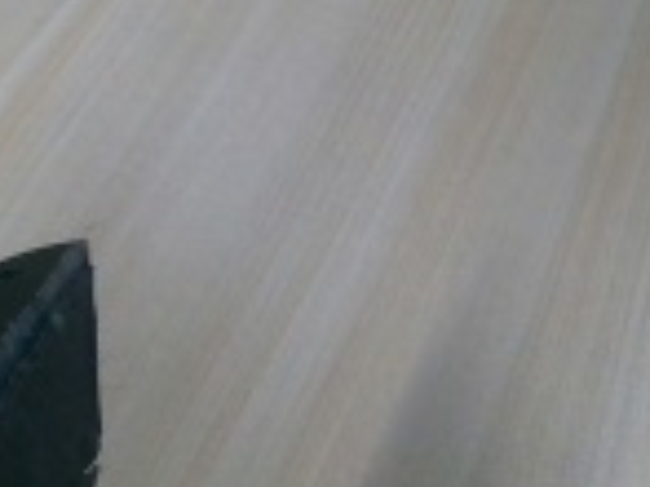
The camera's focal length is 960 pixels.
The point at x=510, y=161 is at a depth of 0.205 m.
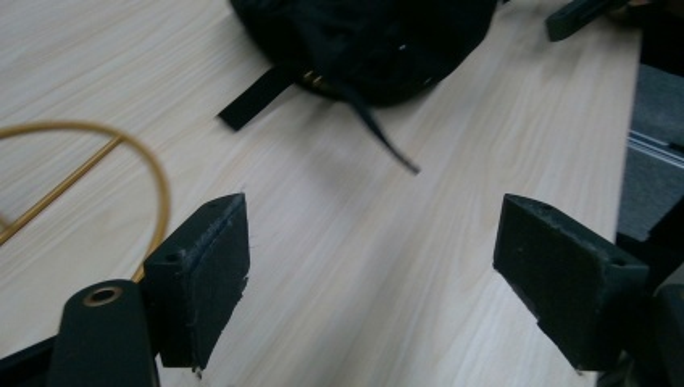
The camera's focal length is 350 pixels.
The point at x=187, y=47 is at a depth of 0.283 m.
